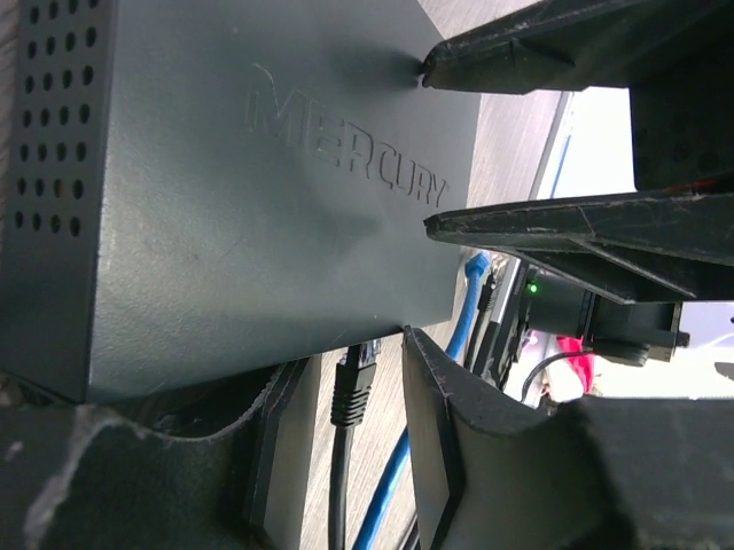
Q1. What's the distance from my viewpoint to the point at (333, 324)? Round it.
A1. 11 centimeters

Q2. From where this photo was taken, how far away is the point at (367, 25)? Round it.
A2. 11 centimeters

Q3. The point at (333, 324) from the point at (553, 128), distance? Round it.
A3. 50 centimeters

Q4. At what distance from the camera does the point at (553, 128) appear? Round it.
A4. 52 centimeters

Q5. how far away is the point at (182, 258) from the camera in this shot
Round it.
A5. 7 centimeters

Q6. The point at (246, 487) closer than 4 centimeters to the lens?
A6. nope

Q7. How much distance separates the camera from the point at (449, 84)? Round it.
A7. 14 centimeters

